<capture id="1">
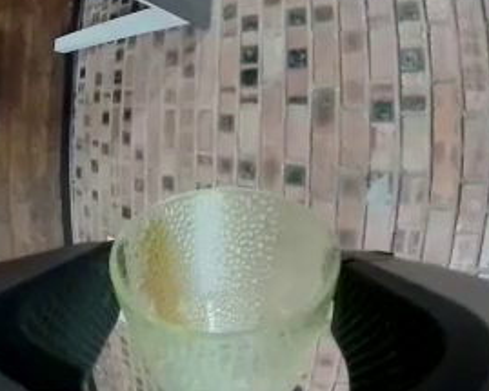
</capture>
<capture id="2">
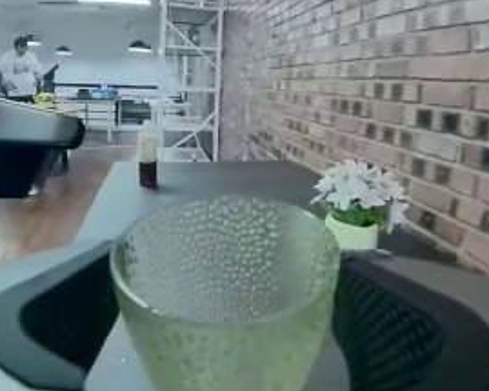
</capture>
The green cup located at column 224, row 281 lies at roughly 0.12 m from the camera.
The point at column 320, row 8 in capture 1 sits 0.49 m from the camera.
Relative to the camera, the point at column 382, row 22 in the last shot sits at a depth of 0.64 m.
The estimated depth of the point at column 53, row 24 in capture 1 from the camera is 0.82 m.
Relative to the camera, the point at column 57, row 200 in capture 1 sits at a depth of 1.06 m.
